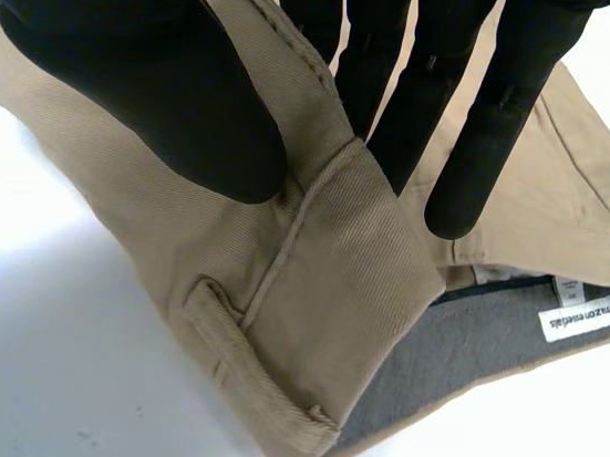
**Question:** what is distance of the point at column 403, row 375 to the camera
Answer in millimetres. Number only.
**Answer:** 197

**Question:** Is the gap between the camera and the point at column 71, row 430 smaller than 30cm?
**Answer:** yes

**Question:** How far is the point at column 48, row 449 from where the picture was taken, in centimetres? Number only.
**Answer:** 13.6

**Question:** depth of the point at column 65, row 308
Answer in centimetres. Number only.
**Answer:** 15.1

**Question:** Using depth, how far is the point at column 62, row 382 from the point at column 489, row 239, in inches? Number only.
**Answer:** 8.5

